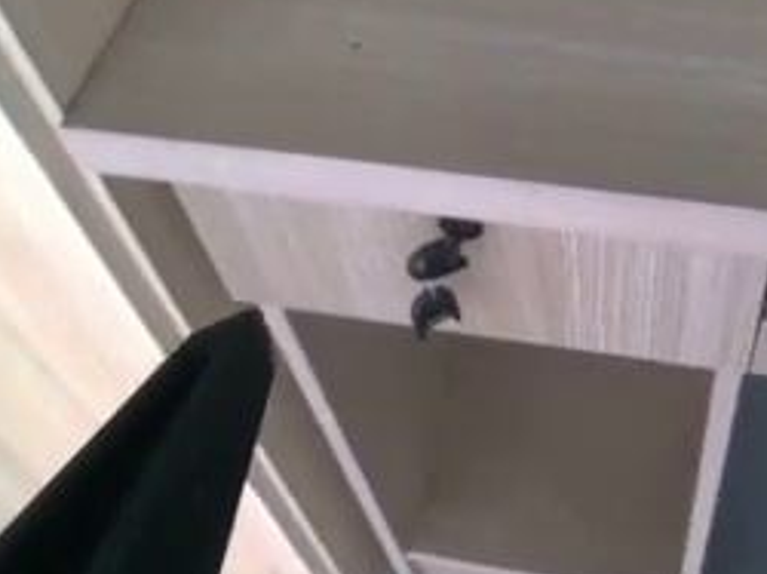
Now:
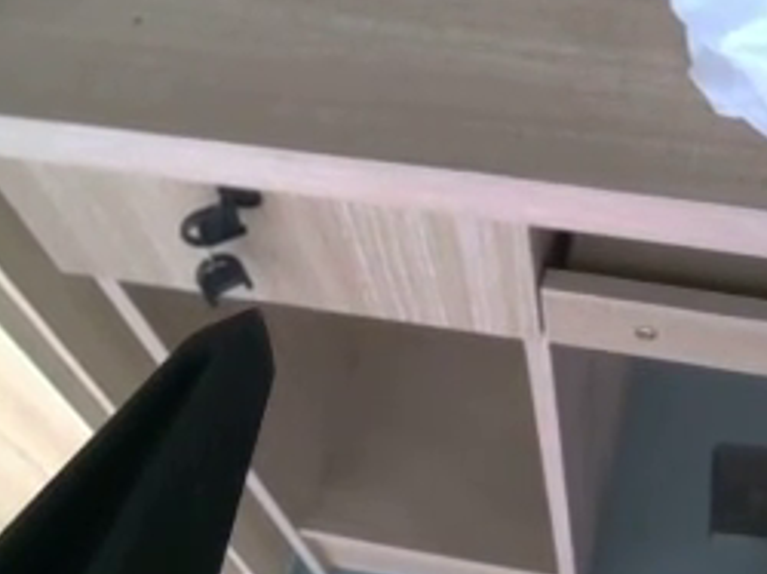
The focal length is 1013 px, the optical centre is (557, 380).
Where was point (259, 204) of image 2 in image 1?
[478, 236]
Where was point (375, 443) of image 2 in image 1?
[478, 462]
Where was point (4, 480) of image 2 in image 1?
hidden
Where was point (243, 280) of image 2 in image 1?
[453, 314]
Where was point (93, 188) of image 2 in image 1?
[298, 219]
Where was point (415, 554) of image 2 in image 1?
out of view
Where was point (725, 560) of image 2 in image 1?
out of view
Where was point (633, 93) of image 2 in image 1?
out of view
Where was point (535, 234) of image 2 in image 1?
out of view
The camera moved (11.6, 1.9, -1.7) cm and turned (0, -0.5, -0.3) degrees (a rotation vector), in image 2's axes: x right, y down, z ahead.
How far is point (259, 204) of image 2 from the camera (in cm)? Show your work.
Same point in image 1: (478, 236)
Lens distortion: small
Corrected for the turn = (478, 236) rotated by (0, 0.5, 0.3) degrees = (488, 236)
Disparity in x = 488 - 259 = 229 px
Pixels from centre = 488 - 557 = -69 px
Depth = (focal length × move right - pixels from centre × move ahead) / disparity = (1013 × 11.6 - (-69) × (-1.7)) / 229 = (11750.8 - 117.3) / 229 = 11633.5 / 229 = 50.8 cm
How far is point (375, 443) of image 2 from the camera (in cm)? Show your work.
Same point in image 1: (478, 462)
Lens distortion: small
Corrected for the turn = (478, 462) rotated by (0, 0.5, 0.3) degrees = (486, 462)
Disparity in x = 486 - 375 = 111 px
Pixels from centre = 486 - 557 = -71 px
Depth = (focal length × move right - pixels from centre × move ahead) / disparity = (1013 × 11.6 - (-71) × (-1.7)) / 111 = (11750.8 - 120.7) / 111 = 11630.1 / 111 = 104.8 cm
